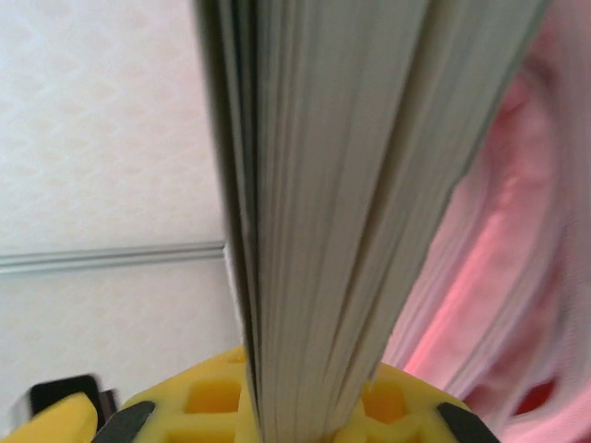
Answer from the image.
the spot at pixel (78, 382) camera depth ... 0.229 m
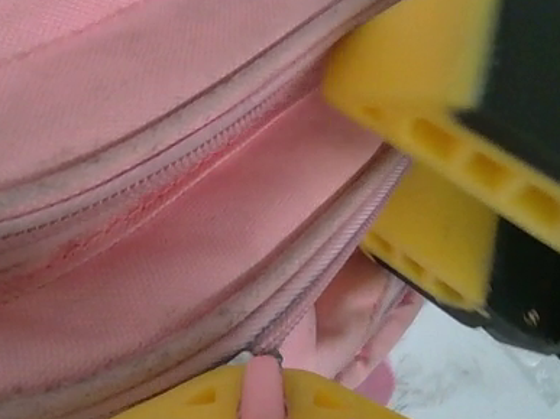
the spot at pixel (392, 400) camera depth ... 0.291 m
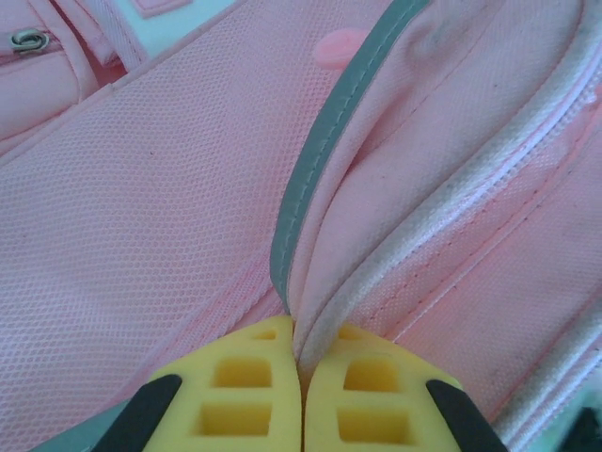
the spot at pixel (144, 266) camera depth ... 0.124 m
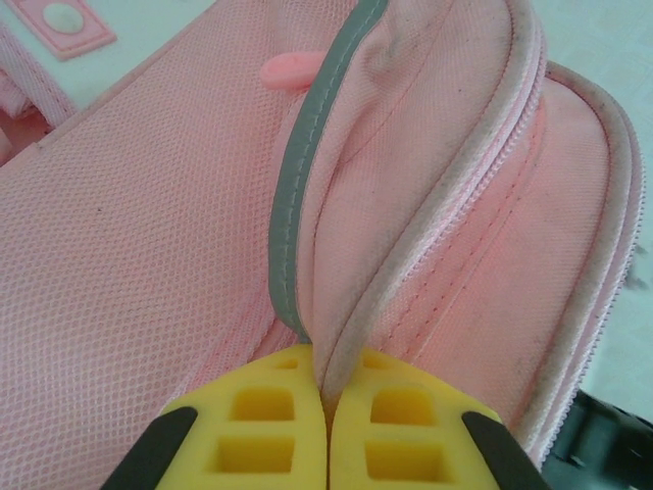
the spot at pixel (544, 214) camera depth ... 0.118 m
